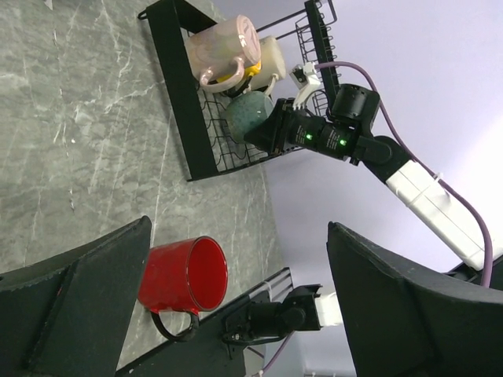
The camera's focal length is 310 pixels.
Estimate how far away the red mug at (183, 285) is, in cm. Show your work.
Actual size ≈ 11.6 cm
Endpoints: (169, 339), (196, 238)
Size in pixels = sqrt((196 - 169)^2 + (339 - 238)^2) = 105 px
Distance = focal length * actual size / size in pixels = 310 * 11.6 / 105 = 34.2 cm
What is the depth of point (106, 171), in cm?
37.1
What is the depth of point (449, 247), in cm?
44.1
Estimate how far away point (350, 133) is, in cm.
49.2
